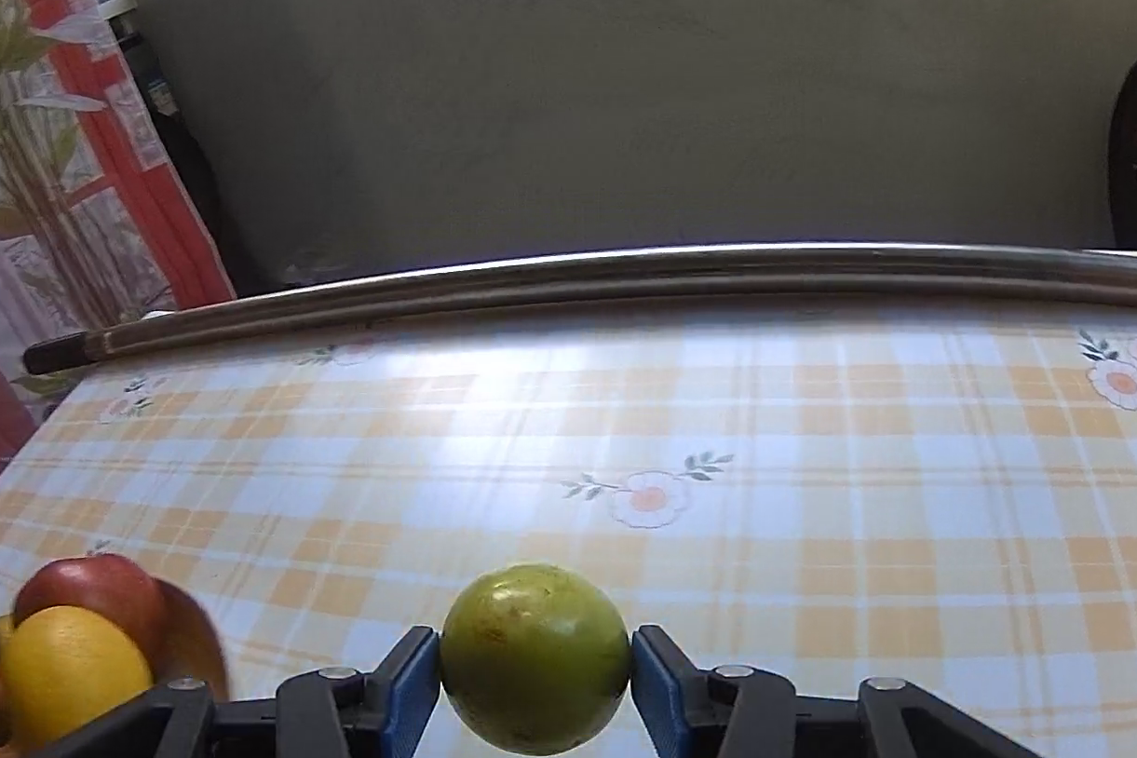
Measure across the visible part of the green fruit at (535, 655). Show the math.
Physical size ≈ 3.8 cm
Edges: (535, 563), (535, 754)
Apparent size = 754 - 563 = 191 px
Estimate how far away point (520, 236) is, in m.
1.466
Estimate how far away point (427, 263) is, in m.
1.566
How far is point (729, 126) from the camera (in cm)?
116.8
